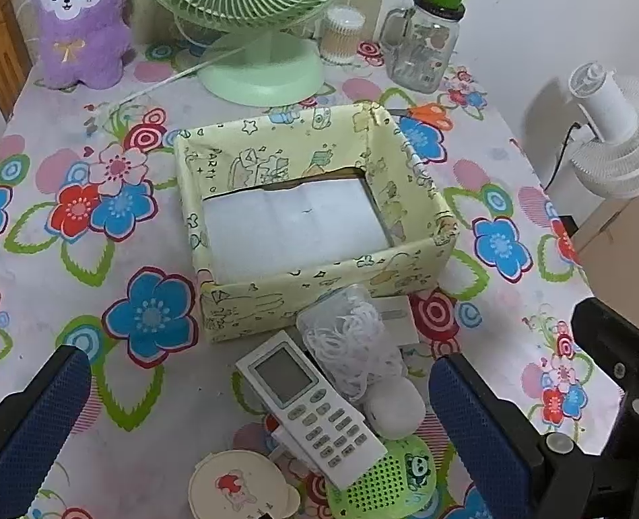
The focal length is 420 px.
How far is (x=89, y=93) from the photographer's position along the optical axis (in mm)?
462

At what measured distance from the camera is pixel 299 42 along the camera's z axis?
1.786 ft

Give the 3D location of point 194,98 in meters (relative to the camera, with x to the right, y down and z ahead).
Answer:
(-0.156, -0.206, 0.482)

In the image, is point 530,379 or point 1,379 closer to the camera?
point 1,379

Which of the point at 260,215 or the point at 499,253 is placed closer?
the point at 260,215

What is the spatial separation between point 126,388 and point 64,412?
241 millimetres

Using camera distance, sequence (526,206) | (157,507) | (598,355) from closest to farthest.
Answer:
(598,355)
(157,507)
(526,206)

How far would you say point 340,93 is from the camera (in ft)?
1.728

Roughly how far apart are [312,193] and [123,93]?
29.5cm

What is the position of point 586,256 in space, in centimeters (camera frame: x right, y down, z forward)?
(102.6, 0.8, 134.2)

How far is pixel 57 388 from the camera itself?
3.27 inches

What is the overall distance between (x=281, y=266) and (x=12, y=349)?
26.3 centimetres

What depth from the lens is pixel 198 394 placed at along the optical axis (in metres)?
0.312

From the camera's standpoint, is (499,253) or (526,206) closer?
(499,253)

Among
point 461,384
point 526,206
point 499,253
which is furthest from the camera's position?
point 526,206

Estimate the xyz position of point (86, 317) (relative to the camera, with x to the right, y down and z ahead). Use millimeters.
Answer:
(-204, 55, 321)

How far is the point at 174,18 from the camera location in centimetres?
50.9

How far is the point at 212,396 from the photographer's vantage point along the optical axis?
0.313 metres

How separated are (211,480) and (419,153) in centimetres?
42.1

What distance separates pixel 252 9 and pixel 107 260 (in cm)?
28.0

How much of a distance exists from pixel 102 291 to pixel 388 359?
25.5cm

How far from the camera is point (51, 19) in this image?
1.220 feet

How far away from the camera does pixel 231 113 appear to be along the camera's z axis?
478 mm
